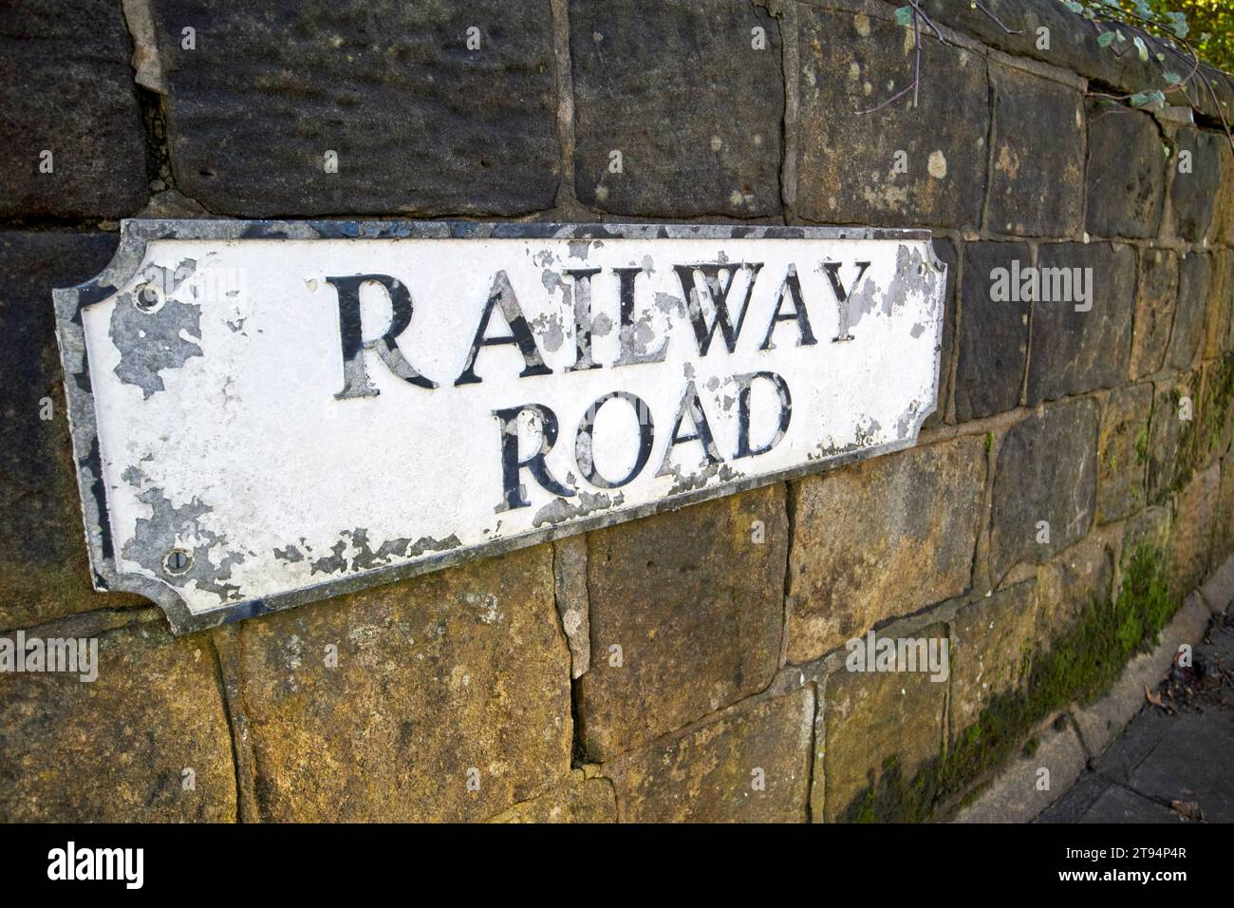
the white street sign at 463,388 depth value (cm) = 92.7
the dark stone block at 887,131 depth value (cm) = 132.9
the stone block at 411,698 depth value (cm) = 101.0
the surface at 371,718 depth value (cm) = 98.6
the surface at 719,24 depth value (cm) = 112.8
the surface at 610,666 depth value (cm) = 116.4
